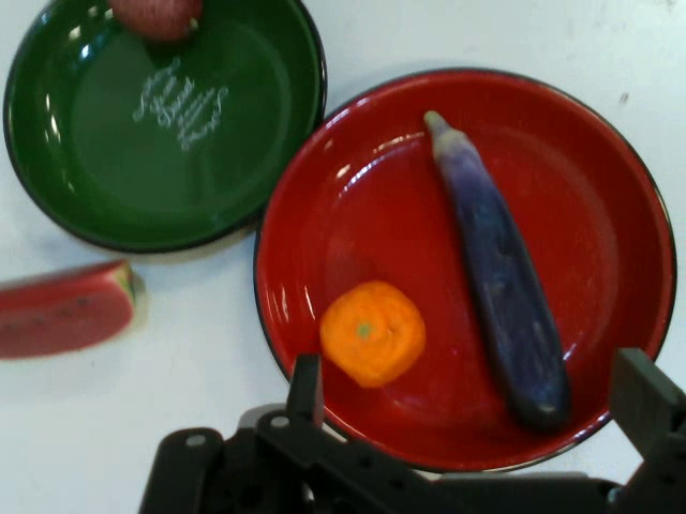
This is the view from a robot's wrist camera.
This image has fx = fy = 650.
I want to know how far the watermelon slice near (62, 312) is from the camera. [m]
The depth is 0.38 m.
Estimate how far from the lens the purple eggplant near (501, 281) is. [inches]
That's 15 in.
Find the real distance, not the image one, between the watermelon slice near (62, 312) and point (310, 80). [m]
Approximately 0.21 m.
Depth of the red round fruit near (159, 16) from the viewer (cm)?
About 43 cm from the camera.
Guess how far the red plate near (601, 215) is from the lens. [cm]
The camera is 41 cm from the red plate near (601, 215).
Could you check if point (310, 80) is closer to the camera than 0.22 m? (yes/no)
No
